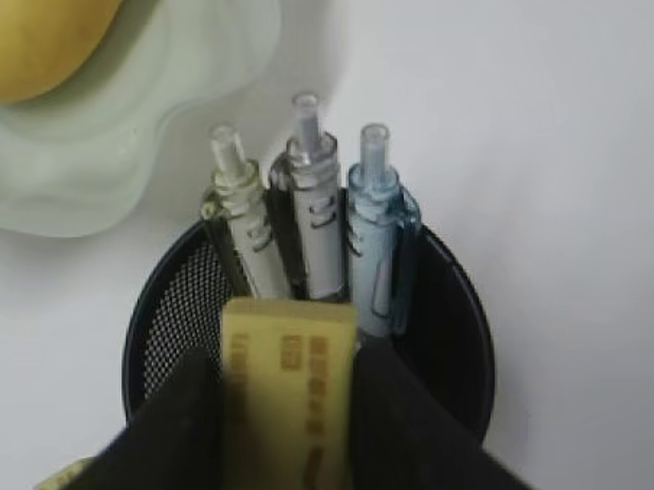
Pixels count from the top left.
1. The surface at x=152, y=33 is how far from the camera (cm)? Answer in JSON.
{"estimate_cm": 30.5}
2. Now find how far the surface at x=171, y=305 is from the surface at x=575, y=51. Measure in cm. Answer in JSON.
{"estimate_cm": 17.8}
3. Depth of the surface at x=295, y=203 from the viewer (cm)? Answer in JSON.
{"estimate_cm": 14.3}
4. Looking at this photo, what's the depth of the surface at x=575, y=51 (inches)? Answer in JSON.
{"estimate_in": 10.4}
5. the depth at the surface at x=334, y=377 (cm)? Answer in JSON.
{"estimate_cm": 10.4}
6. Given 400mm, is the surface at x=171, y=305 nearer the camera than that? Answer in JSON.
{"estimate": true}
